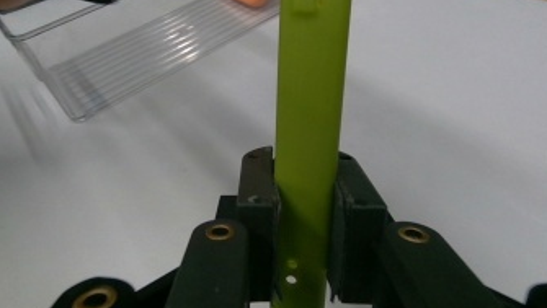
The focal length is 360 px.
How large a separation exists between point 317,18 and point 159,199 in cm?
16.7

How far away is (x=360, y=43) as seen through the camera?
291 millimetres

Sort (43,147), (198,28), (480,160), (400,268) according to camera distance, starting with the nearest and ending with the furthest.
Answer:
(400,268) → (480,160) → (43,147) → (198,28)

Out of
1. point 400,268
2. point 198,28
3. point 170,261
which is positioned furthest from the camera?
point 198,28

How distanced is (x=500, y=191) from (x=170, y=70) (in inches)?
9.74

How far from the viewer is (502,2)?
1.016 feet

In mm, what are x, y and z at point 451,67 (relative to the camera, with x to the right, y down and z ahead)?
(129, -63, 261)

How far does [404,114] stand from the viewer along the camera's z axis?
23.5cm

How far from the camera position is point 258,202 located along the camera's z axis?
0.076m

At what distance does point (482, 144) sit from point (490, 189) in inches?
1.30

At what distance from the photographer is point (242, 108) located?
0.837 feet

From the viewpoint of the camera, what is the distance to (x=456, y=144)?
0.216 m

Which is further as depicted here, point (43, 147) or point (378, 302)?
point (43, 147)

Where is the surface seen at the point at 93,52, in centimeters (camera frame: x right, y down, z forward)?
(-16.4, -9.3, 31.6)

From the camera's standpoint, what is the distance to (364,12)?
0.323 meters

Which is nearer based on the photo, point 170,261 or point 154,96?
point 170,261

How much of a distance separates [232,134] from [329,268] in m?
0.161

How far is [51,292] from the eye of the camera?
179 millimetres

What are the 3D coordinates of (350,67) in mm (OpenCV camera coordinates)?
(59, -66, 273)

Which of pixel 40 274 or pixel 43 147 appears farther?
pixel 43 147

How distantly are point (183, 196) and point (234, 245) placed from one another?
151mm

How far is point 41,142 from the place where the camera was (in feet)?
0.831
